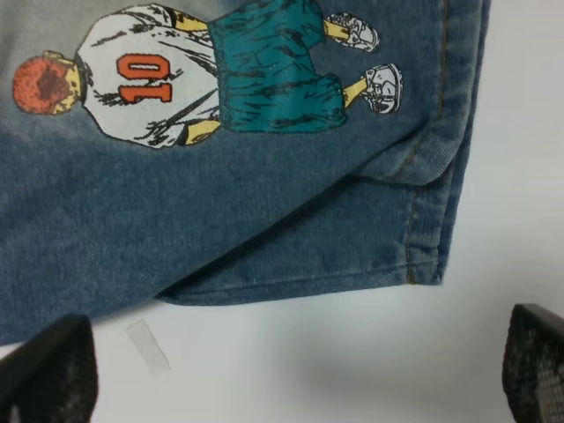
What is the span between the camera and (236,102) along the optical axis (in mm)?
237

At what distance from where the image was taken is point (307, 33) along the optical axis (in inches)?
9.32

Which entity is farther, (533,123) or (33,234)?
(533,123)

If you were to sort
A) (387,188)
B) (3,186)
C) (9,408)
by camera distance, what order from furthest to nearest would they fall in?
(387,188) → (3,186) → (9,408)

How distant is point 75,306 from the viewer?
23.0cm

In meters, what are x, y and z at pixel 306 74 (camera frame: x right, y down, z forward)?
(0.010, -0.060, 0.235)

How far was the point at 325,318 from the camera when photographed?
285 millimetres

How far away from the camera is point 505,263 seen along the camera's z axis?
0.297 metres

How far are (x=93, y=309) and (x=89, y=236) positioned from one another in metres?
0.031

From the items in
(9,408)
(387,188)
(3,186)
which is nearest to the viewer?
(9,408)

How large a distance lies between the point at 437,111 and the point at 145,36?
13.4 cm

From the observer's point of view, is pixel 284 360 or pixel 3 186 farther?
pixel 284 360

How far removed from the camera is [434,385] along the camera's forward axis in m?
0.304

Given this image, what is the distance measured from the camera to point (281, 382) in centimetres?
28.8

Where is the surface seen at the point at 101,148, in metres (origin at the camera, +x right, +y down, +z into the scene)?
(-0.077, -0.027, 0.230)

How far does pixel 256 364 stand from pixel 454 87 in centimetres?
16.9

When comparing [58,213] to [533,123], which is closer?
[58,213]

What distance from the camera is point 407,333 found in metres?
0.295

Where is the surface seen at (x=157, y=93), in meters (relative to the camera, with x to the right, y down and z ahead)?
(-0.055, -0.051, 0.234)

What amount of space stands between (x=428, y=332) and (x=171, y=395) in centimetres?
14.2

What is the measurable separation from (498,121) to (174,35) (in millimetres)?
166

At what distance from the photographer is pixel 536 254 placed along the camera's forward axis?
299mm

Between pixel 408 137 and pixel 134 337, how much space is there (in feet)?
0.540
